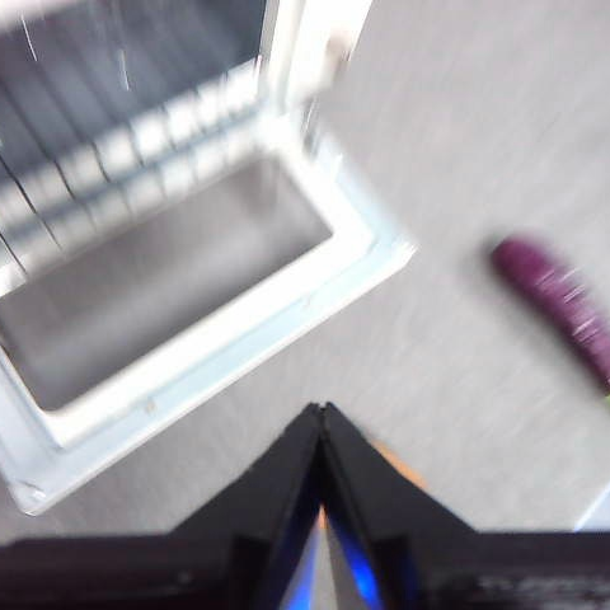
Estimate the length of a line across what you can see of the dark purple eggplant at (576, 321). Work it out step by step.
True size ~ 3.6 cm
Edge pixels: (560, 336), (595, 305)
Size in pixels = sqrt((595 - 560)**2 + (336 - 305)**2) = 47 px
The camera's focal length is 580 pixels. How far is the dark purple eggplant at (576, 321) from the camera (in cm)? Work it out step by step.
Depth = focal length * true size / size in pixels = 580 * 3.6 / 47 = 44.4 cm
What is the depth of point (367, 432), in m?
0.426
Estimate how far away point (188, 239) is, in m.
0.439
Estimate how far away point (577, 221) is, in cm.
51.2
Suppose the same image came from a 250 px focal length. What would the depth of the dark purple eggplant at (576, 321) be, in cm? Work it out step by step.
Depth = focal length * true size / size in pixels = 250 * 3.6 / 47 = 19.1 cm
